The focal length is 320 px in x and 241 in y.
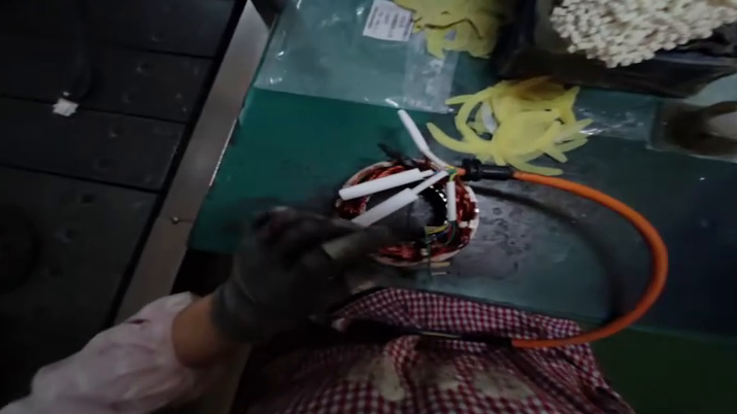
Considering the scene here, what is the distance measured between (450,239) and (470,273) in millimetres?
81

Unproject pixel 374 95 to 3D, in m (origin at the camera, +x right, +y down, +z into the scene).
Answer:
(0.006, -0.152, 0.319)

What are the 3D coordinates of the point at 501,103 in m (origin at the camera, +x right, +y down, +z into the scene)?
(0.133, -0.137, 0.313)

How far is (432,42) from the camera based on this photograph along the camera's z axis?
1.061ft

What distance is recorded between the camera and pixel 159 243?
0.330m

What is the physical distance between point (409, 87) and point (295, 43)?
14.0 cm

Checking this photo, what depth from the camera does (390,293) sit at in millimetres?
402

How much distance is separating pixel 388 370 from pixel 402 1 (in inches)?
18.35

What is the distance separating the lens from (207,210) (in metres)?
0.325

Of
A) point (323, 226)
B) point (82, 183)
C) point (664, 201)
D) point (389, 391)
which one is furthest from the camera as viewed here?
point (82, 183)

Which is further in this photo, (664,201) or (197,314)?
(664,201)

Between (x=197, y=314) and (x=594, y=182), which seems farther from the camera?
(x=594, y=182)

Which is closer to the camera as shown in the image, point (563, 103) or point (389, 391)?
point (389, 391)

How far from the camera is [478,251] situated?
1.015 feet

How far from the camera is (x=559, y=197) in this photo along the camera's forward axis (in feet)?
1.024

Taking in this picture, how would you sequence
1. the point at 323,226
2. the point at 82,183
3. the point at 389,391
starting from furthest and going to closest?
the point at 82,183, the point at 389,391, the point at 323,226

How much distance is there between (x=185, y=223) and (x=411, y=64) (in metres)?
0.320

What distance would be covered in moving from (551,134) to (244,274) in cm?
31.9

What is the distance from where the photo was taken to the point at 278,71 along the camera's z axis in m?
0.326

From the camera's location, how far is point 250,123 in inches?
12.85

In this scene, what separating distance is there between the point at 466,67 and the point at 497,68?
0.030 meters

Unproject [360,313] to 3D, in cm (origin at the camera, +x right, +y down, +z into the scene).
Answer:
(-1.0, 16.6, 39.8)

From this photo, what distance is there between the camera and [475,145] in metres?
0.313
